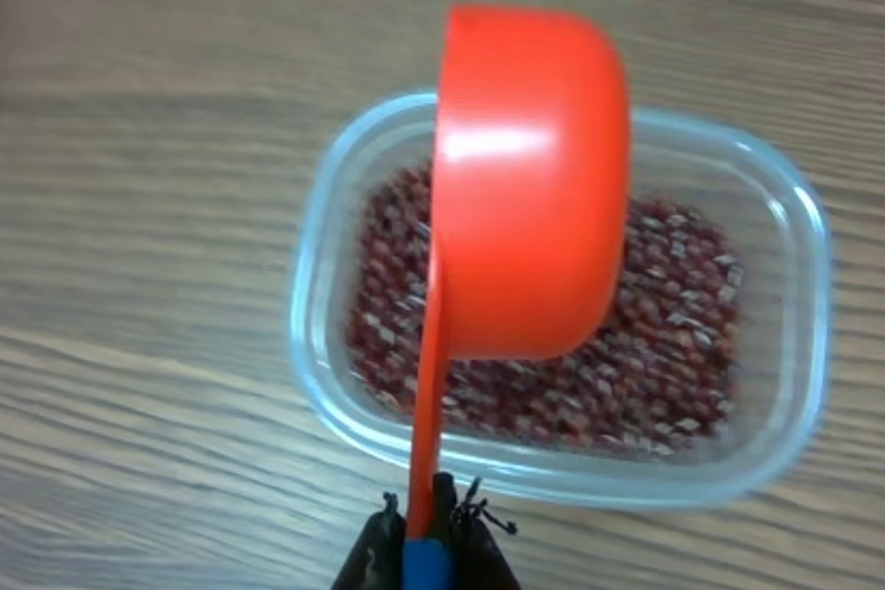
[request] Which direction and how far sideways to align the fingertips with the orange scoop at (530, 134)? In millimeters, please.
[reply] 12 millimeters right.
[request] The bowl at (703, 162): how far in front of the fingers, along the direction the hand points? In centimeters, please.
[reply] ~14.9 centimeters.
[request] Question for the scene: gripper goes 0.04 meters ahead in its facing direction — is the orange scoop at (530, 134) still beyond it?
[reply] No.
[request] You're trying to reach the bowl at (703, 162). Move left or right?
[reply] Right.
